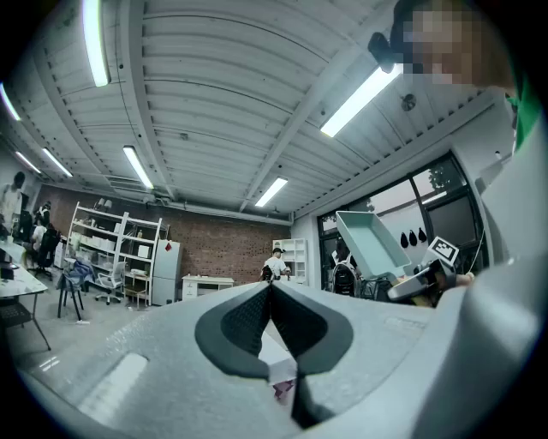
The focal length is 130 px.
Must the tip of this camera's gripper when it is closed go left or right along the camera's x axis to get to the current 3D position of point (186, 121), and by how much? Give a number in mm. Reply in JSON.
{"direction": "left", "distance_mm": 1214}

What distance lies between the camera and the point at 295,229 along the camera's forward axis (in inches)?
176.54

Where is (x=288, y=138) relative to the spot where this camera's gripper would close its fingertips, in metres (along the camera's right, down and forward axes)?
(0.219, -1.106, 1.446)

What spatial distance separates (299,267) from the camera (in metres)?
3.669

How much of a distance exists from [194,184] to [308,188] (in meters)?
2.824

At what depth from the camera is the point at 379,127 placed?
1.365 metres

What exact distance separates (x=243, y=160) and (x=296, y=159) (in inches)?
37.96

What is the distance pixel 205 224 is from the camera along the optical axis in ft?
11.857

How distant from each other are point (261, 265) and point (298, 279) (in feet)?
4.088

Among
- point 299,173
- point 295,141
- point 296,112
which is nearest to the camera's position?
point 296,112

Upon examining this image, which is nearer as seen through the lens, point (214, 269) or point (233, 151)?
point (233, 151)

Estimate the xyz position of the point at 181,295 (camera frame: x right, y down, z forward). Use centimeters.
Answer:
(-231.0, 199.8, 264.3)

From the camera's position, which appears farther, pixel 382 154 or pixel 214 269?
pixel 214 269

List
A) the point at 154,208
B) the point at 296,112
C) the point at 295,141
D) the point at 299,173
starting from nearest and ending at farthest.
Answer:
1. the point at 296,112
2. the point at 295,141
3. the point at 299,173
4. the point at 154,208

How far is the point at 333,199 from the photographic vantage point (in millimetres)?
3078

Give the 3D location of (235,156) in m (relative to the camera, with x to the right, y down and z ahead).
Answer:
(-0.636, -1.084, 2.123)

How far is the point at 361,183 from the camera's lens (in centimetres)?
240.2

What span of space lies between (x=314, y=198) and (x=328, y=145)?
1.835 metres

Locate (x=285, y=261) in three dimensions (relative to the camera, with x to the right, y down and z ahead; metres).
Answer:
(0.419, 1.333, 3.849)

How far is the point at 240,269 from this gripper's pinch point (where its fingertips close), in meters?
3.993

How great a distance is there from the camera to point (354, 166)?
2.245 m

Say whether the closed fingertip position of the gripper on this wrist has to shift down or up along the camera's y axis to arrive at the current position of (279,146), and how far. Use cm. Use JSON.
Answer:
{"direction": "up", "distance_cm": 106.2}

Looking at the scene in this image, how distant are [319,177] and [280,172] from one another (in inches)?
34.71

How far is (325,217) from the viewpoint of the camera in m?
3.794

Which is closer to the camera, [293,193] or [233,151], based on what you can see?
[233,151]

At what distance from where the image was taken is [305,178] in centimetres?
272.3

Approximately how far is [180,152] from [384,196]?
425.7cm
